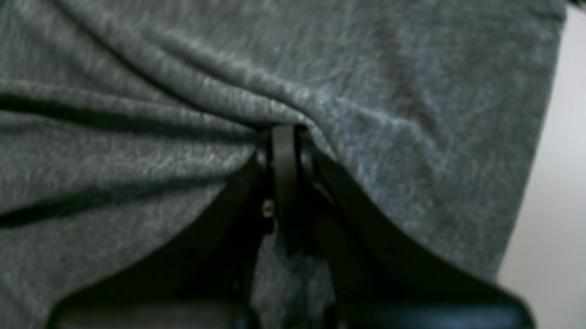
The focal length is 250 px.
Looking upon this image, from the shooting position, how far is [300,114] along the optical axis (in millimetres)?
116

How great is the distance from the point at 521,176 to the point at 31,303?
247 mm

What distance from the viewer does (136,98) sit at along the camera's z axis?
4.75 inches

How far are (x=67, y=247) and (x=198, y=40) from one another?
0.391 feet

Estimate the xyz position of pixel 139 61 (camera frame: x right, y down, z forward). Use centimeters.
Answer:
(-7.3, -4.9, 11.9)

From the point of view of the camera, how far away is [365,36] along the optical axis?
0.407 ft

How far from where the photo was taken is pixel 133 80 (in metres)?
0.121

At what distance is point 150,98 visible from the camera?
0.121 metres

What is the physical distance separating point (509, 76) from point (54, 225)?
0.234m

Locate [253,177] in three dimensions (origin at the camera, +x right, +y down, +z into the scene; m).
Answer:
(-0.014, 0.004, 0.088)

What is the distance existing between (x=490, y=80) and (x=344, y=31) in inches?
2.98

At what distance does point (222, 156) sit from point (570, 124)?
166 millimetres

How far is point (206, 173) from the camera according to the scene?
0.385 ft

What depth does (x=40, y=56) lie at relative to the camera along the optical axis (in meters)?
0.126

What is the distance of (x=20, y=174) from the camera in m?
0.119

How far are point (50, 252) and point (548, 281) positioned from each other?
9.43 inches

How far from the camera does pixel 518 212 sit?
118 mm

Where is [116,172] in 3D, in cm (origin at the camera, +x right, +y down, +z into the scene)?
(-8.3, 0.4, 11.7)
